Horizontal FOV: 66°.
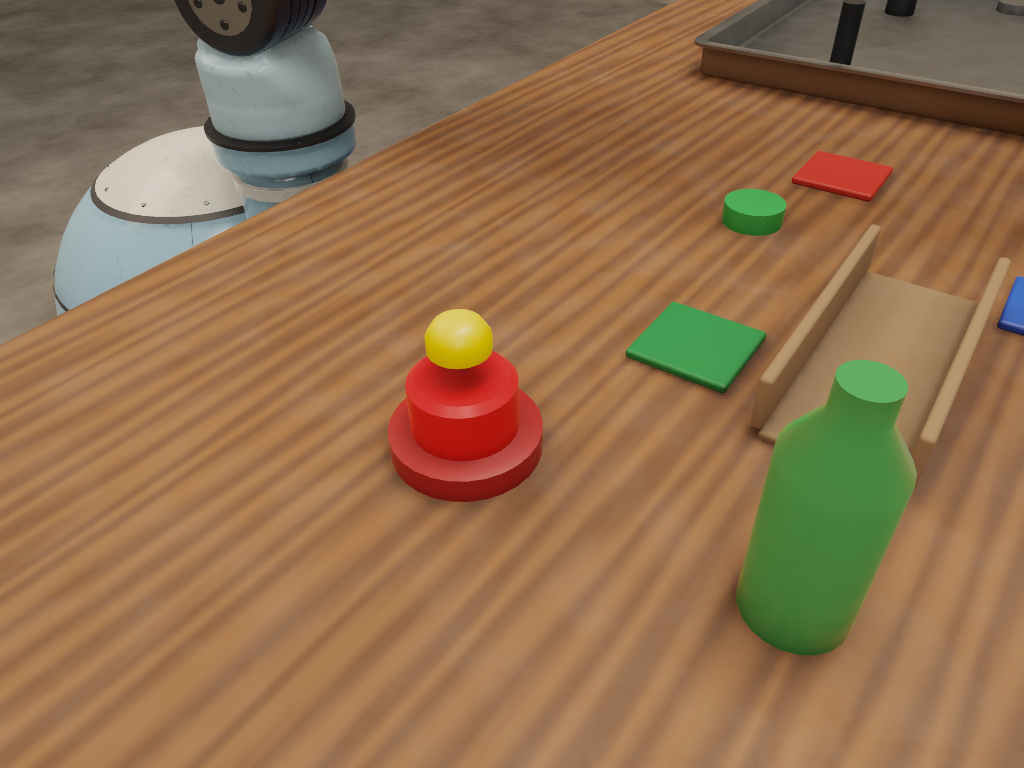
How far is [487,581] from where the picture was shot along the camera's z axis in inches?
17.26

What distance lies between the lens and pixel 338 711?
15.03 inches

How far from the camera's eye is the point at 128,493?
0.495 metres

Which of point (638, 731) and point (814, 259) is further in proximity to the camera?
point (814, 259)

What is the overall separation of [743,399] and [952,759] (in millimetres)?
254

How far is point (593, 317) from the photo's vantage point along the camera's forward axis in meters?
0.633

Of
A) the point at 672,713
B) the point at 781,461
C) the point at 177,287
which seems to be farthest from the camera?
the point at 177,287

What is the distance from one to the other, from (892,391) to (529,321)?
34.6 cm

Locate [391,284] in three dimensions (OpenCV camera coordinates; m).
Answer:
(-0.103, -0.085, 0.677)

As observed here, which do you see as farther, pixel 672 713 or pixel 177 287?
pixel 177 287

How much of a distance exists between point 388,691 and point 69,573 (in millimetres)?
204

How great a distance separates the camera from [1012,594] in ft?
1.395

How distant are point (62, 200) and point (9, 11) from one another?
2.858 m

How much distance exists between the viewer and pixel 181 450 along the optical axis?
524mm

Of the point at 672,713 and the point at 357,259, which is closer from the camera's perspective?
the point at 672,713

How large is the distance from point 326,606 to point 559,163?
0.582m

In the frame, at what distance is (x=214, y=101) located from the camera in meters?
0.934

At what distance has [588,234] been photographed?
73.7cm

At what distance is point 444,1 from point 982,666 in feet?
16.092

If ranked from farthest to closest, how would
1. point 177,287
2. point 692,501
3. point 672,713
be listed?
point 177,287
point 692,501
point 672,713

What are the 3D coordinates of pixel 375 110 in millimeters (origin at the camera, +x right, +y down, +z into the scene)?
(-571, -1145, 3313)

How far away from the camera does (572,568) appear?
444 mm

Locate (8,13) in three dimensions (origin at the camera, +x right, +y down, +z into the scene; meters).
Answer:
(-2.939, -2.163, 4.621)
